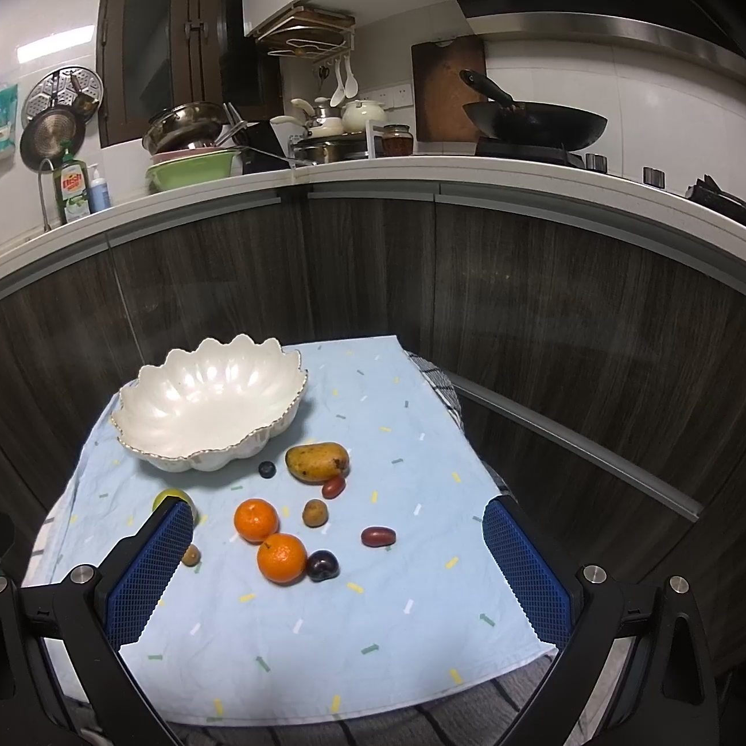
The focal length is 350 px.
[request] Is the breadth of the yellow-brown mango at <316, 462> smaller than 100mm?
1) Yes 2) No
[reply] 1)
[request] What depth would a depth sensor at the camera report for the brownish round fruit at <315, 512>?
1) 708mm 2) 338mm
[reply] 2)
[request] The red cherry tomato at <333, 487> vs the dark red oval date at <379, 536>, which is nearer the lens?
1) the red cherry tomato 2) the dark red oval date
[reply] 2)
[request] distance from camera to the dark purple plum-like fruit at <322, 564>?
1) 285mm 2) 485mm
[reply] 1)
[request] What's the distance to the small dark blueberry at <267, 470> from the camera position?
1) 226mm 2) 127mm 3) 404mm 4) 71mm
[reply] 3)
